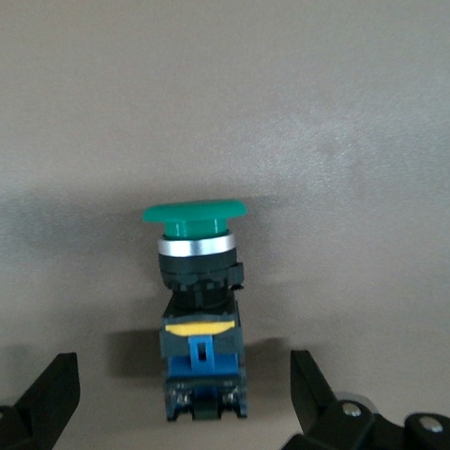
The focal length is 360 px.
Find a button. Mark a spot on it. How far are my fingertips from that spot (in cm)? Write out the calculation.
Where the fingertips would meet: at (184, 358), depth ≈ 16.4 cm
Button: at (200, 313), depth ≈ 12.7 cm
Ahead = object depth - fingertip depth = 12.7 - 16.4 = -3.7 cm
Right of the fingertips ≈ 0.8 cm
Down from the fingertips ≈ -2.9 cm
Distance = sqrt(ahead^2 + right^2 + down^2) = sqrt((-3.7)^2 + 0.8^2 + (-2.9)^2) = 4.8 cm
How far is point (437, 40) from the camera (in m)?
0.147
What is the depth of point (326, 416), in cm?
10.2
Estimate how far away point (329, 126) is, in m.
0.151
